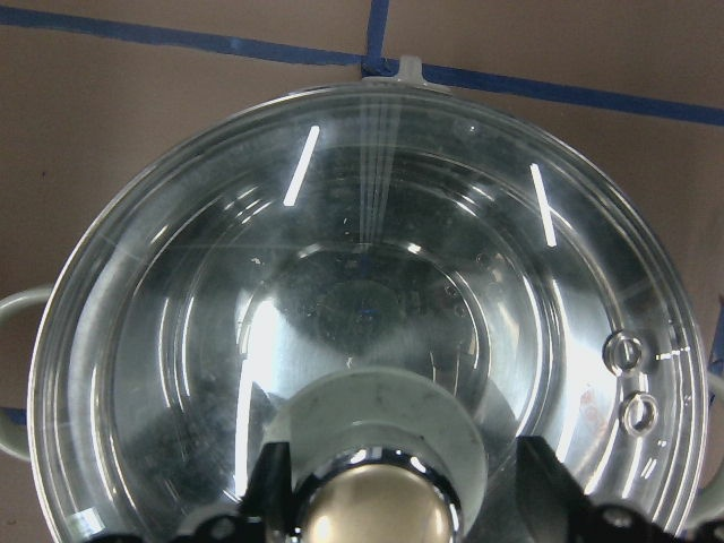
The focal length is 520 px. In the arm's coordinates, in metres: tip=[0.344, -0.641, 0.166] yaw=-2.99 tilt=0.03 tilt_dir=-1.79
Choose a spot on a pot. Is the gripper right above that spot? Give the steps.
Pot: pixel (368, 229)
Spot straight below the gripper: (404, 464)
Offset right in the image ≈ -0.009 m
Offset up in the image ≈ 0.072 m
Image right, in the arm's axes = (cos(yaw), sin(yaw)) = (cos(-2.99), sin(-2.99)) = (-0.989, -0.151)
Image up, in the arm's axes = (-sin(yaw), cos(yaw)) = (0.151, -0.989)
Move = offset right · image right + offset up · image up = -0.009 · (-0.989, -0.151) + 0.072 · (0.151, -0.989) = (0.020, -0.070) m
Goal = tip + move = (0.344, -0.641) + (0.020, -0.070) = (0.364, -0.711) m
Distance to move = √(0.020² + (-0.070)²) = 0.073 m
Lined up (within 0.02 m)? 0.073 ≥ 0.02, so no
